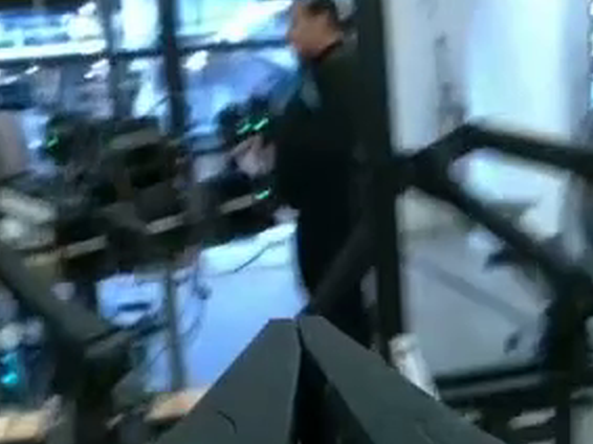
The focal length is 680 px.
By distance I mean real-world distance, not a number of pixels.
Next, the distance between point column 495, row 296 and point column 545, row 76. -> 1.31 m
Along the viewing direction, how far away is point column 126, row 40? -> 3.90 m
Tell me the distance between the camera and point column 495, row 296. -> 3.58 m
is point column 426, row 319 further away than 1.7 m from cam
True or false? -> true
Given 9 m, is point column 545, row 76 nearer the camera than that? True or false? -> true
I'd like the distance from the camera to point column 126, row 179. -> 0.61 m
